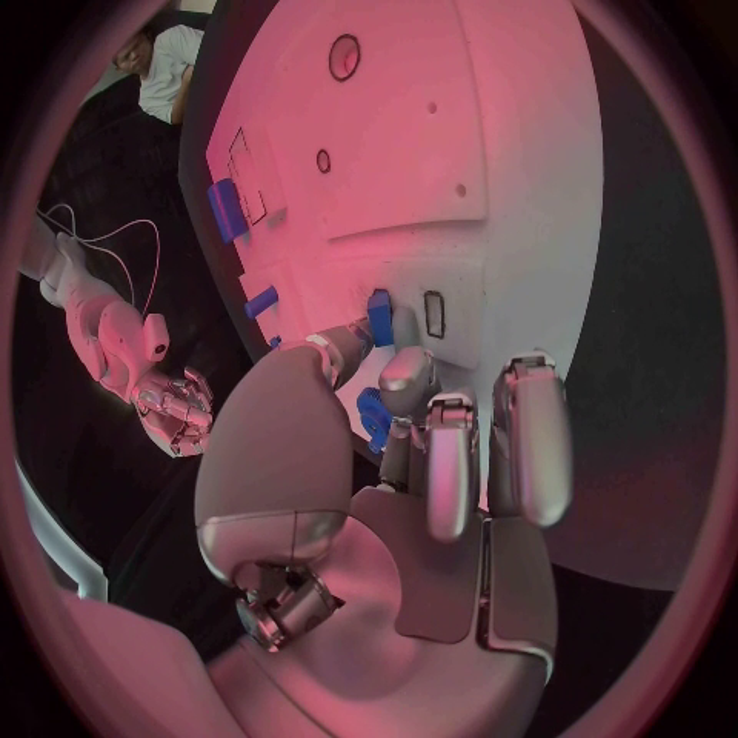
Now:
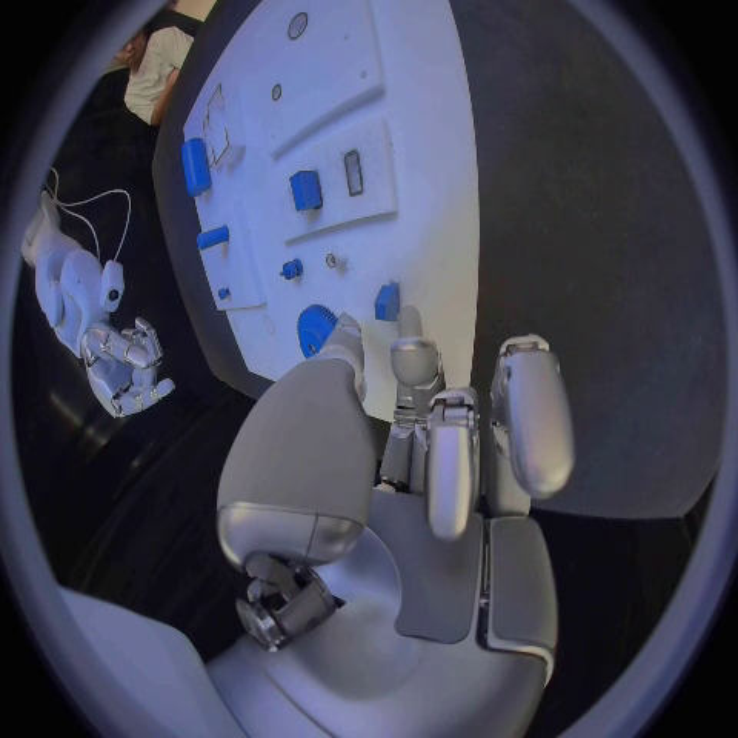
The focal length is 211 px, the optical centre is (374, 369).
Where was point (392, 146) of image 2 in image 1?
[485, 300]
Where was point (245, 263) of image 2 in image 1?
[299, 328]
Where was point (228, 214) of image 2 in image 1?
[274, 275]
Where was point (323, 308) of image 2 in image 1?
[386, 399]
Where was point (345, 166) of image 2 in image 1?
[424, 302]
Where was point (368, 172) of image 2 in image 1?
[452, 321]
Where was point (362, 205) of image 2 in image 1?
[440, 348]
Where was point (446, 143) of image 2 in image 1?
[548, 321]
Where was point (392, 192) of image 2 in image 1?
[476, 350]
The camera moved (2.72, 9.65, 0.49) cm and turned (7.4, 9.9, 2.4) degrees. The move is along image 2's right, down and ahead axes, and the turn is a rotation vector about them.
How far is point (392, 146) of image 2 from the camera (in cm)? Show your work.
In image 1: (485, 300)
Lens distortion: too large to triangulate
Estimated depth ≈ 10.6 cm
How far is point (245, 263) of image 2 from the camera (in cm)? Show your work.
In image 1: (299, 328)
Lens distortion: too large to triangulate
Estimated depth ≈ 21.0 cm
